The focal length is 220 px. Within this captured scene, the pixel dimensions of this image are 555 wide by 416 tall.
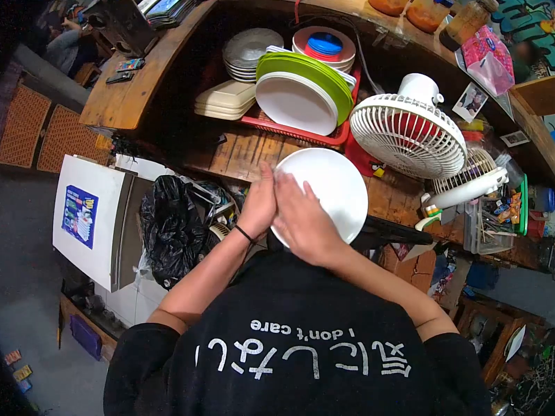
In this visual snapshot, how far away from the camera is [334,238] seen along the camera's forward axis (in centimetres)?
35.6

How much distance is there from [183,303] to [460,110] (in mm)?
696

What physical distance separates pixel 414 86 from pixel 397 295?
1.224 ft

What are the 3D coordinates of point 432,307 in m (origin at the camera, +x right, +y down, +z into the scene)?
(0.267, 0.174, 0.271)

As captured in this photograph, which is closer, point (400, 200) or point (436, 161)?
point (436, 161)

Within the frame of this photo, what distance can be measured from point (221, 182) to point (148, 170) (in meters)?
1.206

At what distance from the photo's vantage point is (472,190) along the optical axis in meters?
0.330

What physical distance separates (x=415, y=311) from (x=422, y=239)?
0.358 meters

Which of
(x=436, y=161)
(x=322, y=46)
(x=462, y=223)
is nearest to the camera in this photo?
(x=436, y=161)

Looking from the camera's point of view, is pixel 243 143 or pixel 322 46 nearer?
pixel 322 46

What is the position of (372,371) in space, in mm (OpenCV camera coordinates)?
(83, 152, 141)

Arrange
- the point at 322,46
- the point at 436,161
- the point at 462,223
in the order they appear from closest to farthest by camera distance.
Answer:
1. the point at 436,161
2. the point at 322,46
3. the point at 462,223

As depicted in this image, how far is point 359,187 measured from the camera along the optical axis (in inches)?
15.80

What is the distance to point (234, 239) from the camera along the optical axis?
13.32 inches

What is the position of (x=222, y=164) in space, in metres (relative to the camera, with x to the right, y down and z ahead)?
(-0.150, -0.117, 0.558)

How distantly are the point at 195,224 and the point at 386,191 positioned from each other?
0.601 meters

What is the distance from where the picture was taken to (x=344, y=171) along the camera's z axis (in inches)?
15.97

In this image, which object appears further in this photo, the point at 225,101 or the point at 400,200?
the point at 400,200

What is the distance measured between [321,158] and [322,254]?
187 millimetres

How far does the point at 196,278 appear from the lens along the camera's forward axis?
0.337 m

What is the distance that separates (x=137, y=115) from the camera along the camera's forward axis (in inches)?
9.85

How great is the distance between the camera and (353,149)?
52.3 cm

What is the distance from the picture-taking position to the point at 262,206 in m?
0.345
